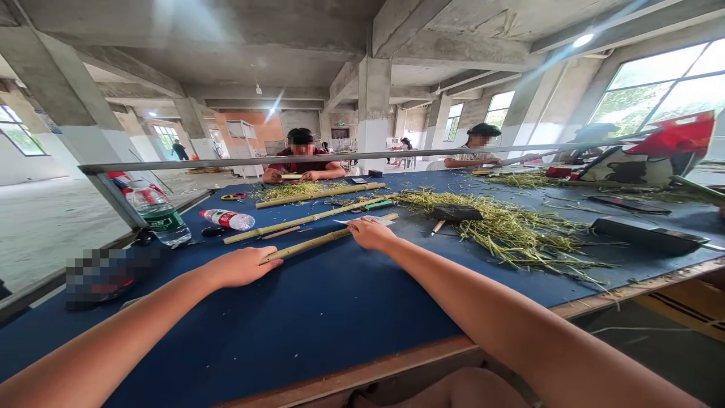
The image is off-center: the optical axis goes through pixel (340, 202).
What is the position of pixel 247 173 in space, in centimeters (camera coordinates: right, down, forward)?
(-275.8, -114.2, 527.5)

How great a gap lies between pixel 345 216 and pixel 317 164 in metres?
0.996

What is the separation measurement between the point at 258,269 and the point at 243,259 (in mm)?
37

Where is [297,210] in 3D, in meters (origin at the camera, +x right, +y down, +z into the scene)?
(-0.168, 0.042, 0.701)

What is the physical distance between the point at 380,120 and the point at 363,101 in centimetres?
59.7

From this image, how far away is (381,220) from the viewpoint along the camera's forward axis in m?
0.530

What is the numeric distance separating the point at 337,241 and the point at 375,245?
4.91 inches

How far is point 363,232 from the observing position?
16.46 inches

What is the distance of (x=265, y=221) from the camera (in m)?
0.619

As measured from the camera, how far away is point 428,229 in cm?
51.3

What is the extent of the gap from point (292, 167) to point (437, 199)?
106.2cm

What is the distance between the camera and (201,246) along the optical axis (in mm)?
487

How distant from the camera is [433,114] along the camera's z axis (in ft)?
24.364

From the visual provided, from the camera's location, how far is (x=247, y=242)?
1.615 feet

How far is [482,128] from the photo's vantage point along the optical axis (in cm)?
160.2

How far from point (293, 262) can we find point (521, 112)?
6.854m

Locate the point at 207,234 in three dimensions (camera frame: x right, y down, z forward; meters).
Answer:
(-0.390, 0.124, 0.521)

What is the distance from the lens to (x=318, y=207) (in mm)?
719
